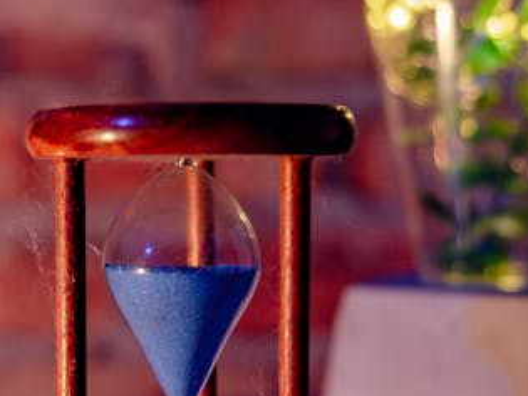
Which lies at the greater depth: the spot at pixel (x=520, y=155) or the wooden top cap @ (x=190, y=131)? the spot at pixel (x=520, y=155)
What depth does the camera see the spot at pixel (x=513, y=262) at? Maybe 735 millimetres.
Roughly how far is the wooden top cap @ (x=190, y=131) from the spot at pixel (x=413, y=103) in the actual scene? Around 253 millimetres, point to point.
